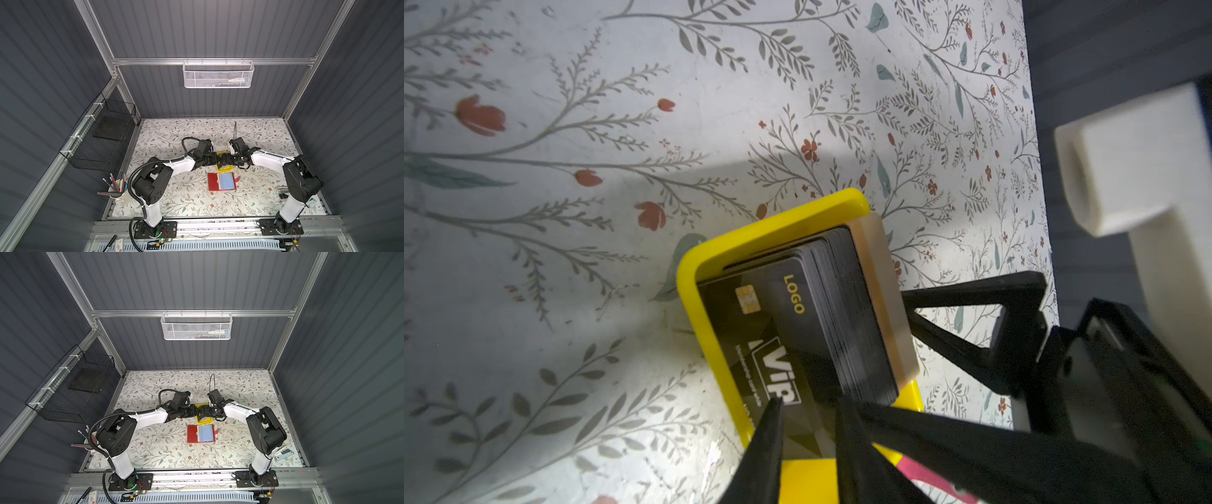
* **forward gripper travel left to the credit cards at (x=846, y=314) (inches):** 1.3
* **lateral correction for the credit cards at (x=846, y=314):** right
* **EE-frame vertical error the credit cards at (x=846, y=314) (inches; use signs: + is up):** +0.5
